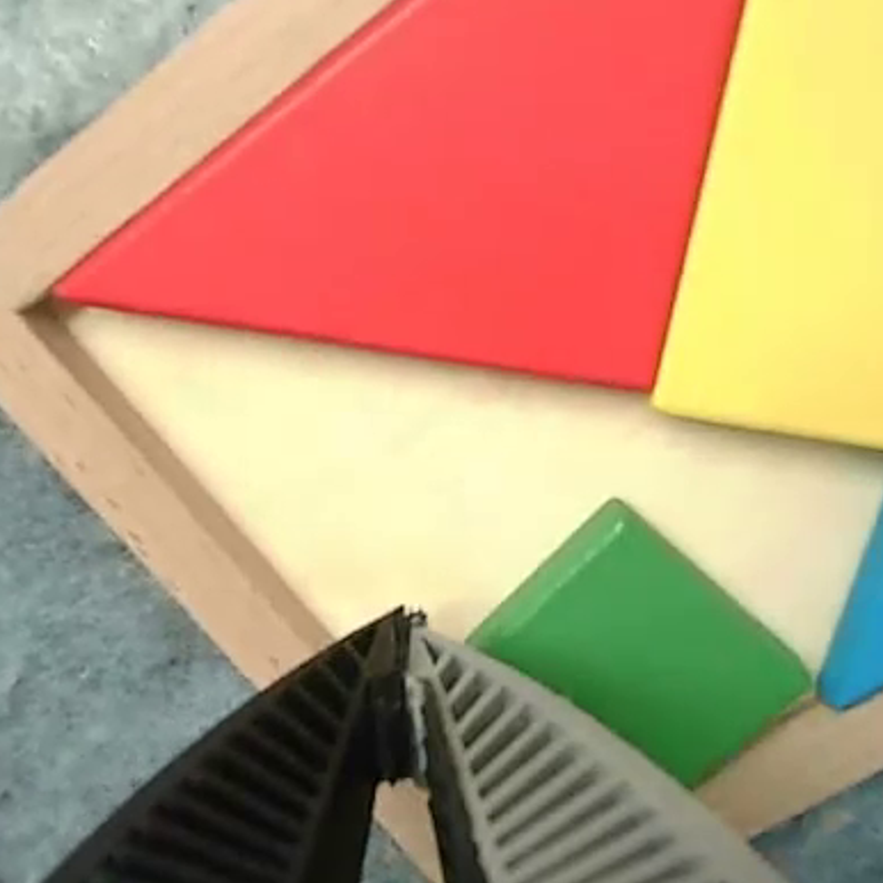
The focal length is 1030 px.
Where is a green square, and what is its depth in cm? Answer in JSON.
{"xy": [618, 625], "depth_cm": 12.8}
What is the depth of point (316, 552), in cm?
13.4
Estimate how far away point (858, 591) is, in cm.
13.1
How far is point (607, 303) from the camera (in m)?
0.115
